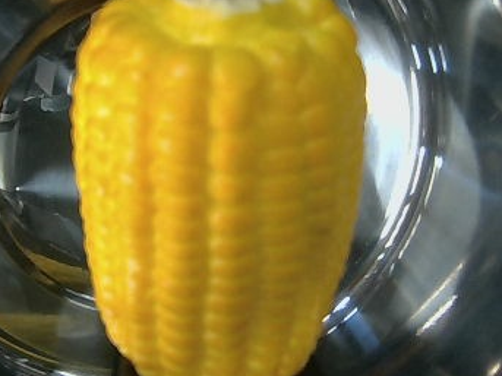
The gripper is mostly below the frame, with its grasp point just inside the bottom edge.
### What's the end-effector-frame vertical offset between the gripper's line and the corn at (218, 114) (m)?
0.065 metres up.

